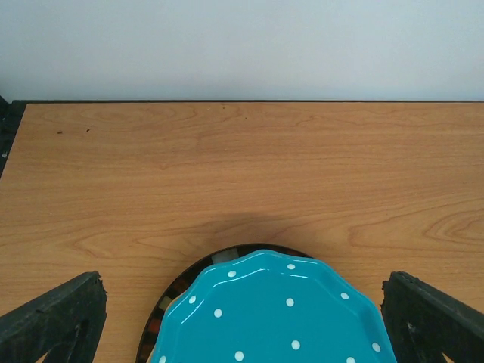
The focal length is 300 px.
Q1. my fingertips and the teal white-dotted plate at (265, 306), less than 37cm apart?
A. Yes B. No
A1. A

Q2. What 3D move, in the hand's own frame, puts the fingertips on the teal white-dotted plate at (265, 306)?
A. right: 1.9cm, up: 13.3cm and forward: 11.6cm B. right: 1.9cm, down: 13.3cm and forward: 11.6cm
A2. B

